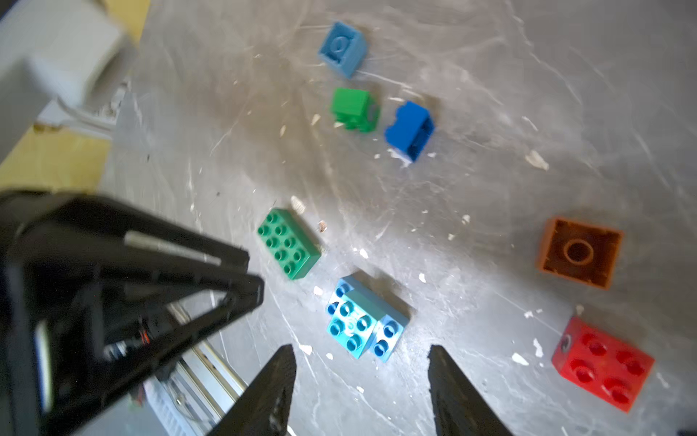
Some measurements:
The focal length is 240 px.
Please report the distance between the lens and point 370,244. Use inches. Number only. 8.6
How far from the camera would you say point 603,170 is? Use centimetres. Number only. 15.5
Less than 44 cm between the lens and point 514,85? yes
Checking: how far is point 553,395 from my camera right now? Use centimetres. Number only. 15.9
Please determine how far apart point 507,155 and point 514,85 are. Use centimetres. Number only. 4.8
